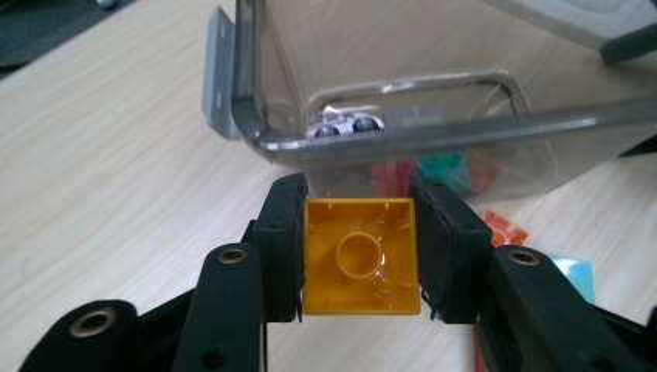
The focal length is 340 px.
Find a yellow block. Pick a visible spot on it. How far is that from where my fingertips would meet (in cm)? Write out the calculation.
Where the fingertips would meet: at (357, 208), depth ≈ 11.4 cm
Yellow block: at (358, 230), depth ≈ 10.0 cm
Forward = object depth − fingertip depth = 10.0 − 11.4 = -1.4 cm
Right of the fingertips ≈ -0.1 cm
Down from the fingertips ≈ 0.6 cm
Straight-line distance = √(forward² + right² + down²) = √((-1.4)² + (-0.1)² + 0.6²) = 1.5 cm
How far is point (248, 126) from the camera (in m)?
0.14
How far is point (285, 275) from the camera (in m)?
0.08
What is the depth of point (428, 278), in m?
0.09
